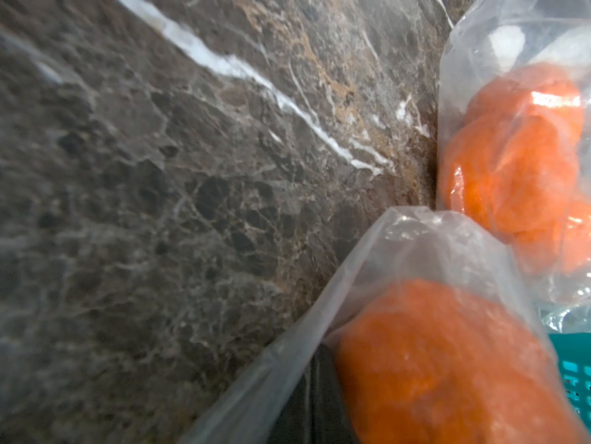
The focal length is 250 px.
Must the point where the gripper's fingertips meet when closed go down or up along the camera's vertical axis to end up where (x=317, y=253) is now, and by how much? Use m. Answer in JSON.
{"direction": "up", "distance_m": 0.036}

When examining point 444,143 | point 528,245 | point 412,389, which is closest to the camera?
point 412,389

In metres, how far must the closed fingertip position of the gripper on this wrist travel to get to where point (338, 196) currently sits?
0.065

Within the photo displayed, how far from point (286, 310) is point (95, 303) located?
5.7 cm

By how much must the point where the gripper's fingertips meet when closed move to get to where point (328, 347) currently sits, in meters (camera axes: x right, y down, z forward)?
(0.006, -0.007, -0.009)

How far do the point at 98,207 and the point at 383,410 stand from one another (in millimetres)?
88

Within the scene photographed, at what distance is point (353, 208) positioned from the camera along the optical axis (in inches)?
4.84

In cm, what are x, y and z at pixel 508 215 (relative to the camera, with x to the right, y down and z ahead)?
(12.0, -0.4, 13.3)

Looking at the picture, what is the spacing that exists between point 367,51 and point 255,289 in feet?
0.445

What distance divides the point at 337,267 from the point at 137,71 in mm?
97

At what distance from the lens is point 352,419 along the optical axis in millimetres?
67

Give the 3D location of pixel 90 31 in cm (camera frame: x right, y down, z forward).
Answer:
(-5.4, -4.7, 6.7)

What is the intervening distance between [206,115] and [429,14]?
21.6cm

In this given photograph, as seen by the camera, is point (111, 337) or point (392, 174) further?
point (392, 174)

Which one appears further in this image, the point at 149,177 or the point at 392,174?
the point at 392,174

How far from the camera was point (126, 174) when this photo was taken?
0.229 ft

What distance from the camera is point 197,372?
3.03 inches

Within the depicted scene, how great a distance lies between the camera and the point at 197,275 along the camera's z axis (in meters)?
0.079

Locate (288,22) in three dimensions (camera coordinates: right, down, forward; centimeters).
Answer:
(-0.3, -8.1, 10.6)

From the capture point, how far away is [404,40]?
165mm

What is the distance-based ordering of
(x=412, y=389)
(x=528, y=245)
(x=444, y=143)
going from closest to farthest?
1. (x=412, y=389)
2. (x=528, y=245)
3. (x=444, y=143)

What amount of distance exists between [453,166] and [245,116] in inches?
5.19

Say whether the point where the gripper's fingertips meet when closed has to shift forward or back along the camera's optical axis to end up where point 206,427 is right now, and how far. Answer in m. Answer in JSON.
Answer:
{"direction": "back", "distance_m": 0.020}

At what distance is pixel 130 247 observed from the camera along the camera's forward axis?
70 millimetres

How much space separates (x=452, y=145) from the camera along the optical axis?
6.10 inches

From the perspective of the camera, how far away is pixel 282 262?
3.81 inches

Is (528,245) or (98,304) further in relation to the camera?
(528,245)
